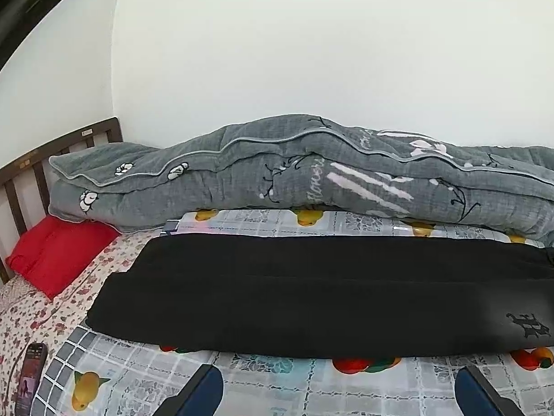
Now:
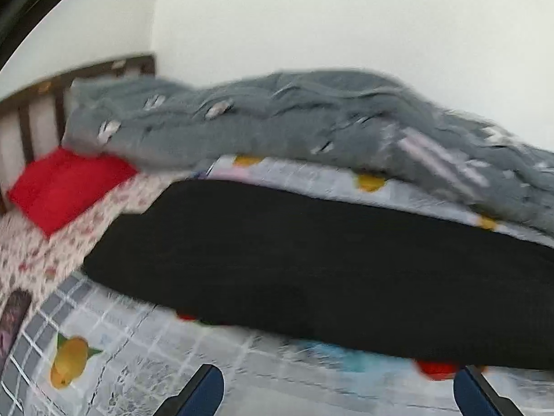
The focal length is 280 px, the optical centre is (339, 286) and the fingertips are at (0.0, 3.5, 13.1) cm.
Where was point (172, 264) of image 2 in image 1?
[153, 310]
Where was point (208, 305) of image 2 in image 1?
[187, 335]
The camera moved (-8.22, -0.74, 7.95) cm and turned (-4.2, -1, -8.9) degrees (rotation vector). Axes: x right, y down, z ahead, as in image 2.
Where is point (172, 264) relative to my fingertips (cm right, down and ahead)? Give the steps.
Match in image 1: (153, 310)
Lens distortion: too large to triangulate
Estimated depth: about 26.3 cm
Right of the camera: about -18.0 cm
Down from the camera: about -2.4 cm
Offset = (right, down, depth) - fingertips = (-18.0, -2.4, 26.3) - (0.0, 3.5, 13.1) = (-18.0, -5.9, 13.2) cm
Between the fingers? no
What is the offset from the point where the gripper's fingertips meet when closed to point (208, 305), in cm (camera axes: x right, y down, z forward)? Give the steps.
Match in image 1: (187, 335)
Lens distortion: too large to triangulate
Estimated depth: about 24.3 cm
Right of the camera: about -12.3 cm
Down from the camera: about 1.8 cm
Offset = (right, down, depth) - fingertips = (-12.3, 1.8, 24.3) - (0.0, 3.5, 13.1) = (-12.3, -1.7, 11.2) cm
Between the fingers? no
